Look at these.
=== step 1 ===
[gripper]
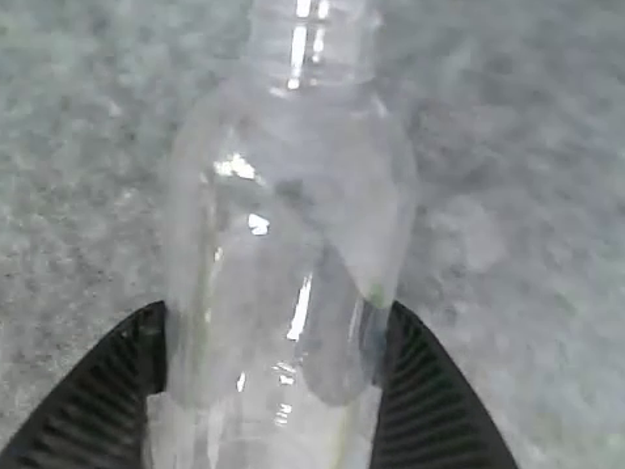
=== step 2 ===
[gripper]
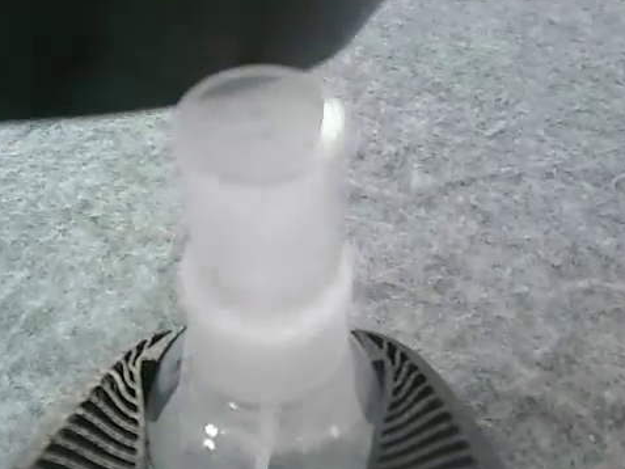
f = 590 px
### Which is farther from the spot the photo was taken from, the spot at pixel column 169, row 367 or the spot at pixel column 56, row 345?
the spot at pixel column 56, row 345

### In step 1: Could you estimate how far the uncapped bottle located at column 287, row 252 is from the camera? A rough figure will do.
141 mm

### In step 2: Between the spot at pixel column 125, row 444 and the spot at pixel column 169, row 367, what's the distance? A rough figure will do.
22 mm

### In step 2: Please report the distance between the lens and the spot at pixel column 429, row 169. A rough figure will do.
292 mm

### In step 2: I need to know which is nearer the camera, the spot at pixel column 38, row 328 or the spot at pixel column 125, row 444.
the spot at pixel column 125, row 444

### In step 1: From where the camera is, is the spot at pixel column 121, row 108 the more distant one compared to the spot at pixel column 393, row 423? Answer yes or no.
yes

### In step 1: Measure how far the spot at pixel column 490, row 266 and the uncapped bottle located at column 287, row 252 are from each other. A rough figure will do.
63 mm

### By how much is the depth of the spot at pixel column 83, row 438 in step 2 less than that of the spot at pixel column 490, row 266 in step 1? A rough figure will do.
77 mm

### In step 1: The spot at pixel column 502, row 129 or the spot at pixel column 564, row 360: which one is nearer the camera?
the spot at pixel column 502, row 129

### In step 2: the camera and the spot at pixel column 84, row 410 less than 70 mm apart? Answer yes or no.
no

